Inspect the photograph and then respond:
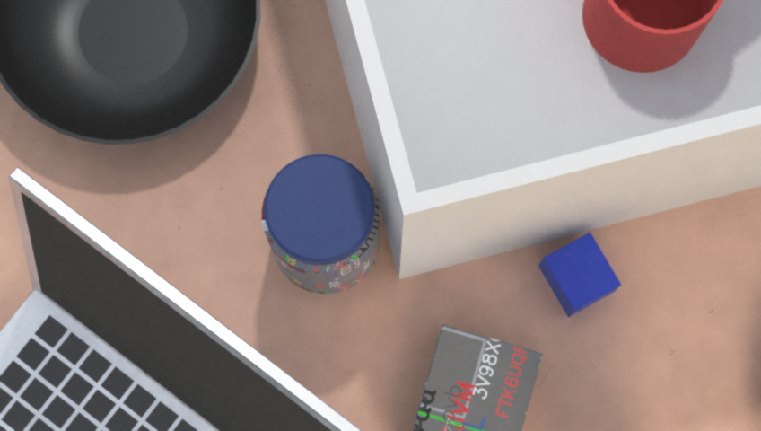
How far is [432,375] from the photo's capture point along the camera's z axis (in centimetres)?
95.5

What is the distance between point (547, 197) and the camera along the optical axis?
2.751ft

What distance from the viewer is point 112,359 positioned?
973mm

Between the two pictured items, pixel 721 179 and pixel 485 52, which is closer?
pixel 721 179

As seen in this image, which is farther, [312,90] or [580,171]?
[312,90]

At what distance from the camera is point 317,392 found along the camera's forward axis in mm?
981

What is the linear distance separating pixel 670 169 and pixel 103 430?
0.406 metres

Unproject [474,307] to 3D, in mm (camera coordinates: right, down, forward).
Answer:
(64, 62, 992)

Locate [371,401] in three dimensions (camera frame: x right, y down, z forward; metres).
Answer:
(-0.006, 0.125, 0.979)

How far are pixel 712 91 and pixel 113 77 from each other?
1.370ft

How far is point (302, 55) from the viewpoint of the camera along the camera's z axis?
1028 millimetres

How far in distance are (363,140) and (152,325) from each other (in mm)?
215

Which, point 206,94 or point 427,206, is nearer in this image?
point 427,206

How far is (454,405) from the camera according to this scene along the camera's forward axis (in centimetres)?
95.1

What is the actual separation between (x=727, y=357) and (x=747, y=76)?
19.7 centimetres

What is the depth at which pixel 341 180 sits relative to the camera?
0.888 m

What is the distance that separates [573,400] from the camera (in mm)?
979

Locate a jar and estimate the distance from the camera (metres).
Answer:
(322, 223), 0.883 metres
